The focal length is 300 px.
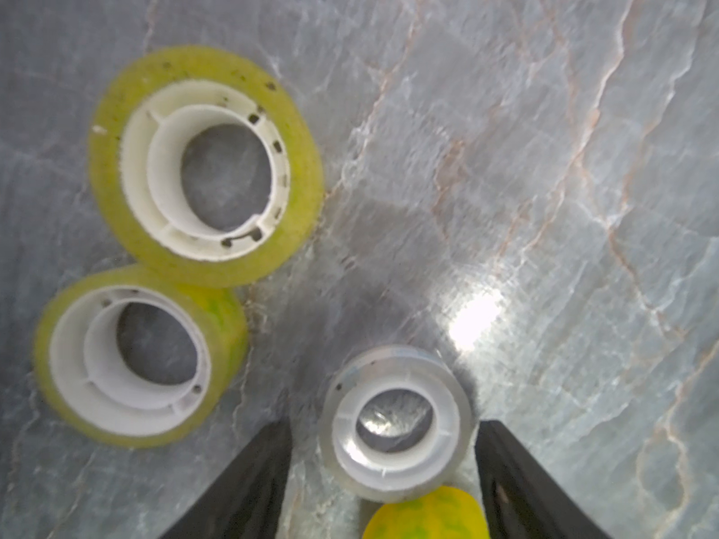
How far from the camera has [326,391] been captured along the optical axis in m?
0.097

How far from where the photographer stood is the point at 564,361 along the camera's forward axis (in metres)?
0.098

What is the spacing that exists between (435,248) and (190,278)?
0.212 ft

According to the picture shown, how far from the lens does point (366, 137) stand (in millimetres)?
83

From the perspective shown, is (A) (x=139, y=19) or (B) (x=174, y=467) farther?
(B) (x=174, y=467)

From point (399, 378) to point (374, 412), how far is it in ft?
0.052

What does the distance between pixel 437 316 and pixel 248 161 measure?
0.226 ft

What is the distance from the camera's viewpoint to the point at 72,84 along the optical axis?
0.079 metres

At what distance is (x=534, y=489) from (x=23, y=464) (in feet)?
0.471

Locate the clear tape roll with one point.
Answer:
(392, 460)

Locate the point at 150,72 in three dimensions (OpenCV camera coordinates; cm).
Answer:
(-4.2, -3.8, 6.4)

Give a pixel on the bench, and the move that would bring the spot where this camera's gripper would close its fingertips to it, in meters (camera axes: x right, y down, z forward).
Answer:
(596, 187), offset (0.066, -0.073, -0.008)

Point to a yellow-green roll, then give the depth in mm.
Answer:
[425, 513], 95 mm

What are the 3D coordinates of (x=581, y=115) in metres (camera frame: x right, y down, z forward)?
(0.065, -0.042, 0.083)

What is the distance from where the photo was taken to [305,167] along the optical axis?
0.068m

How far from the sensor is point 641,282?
0.093m

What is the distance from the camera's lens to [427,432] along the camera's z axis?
0.101 m

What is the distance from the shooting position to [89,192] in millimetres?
84
